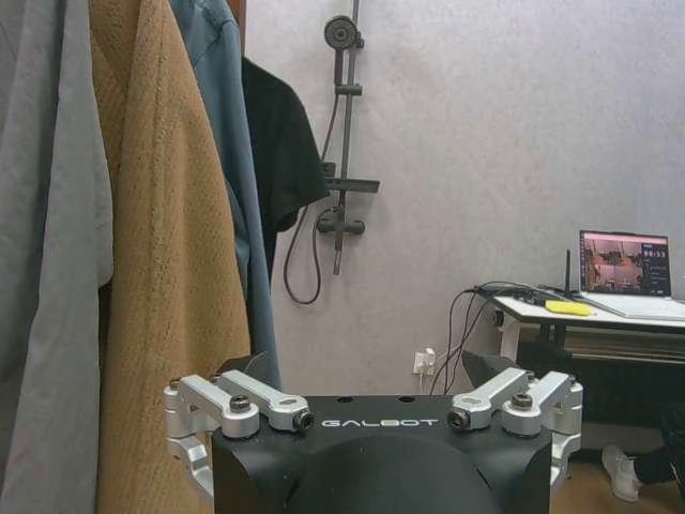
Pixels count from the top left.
Operator: If I'm looking through this camera, how far away is the spot at pixel [457, 198] (cm)? A rough figure will do. Reply in plain English.
Robot: The camera depth at the spot at pixel [457, 198] is 171 centimetres.
Operator: Locate the tan coat with one point.
Robot: [162, 269]
Operator: Can the camera see the garment right now? True or false?
Robot: True.
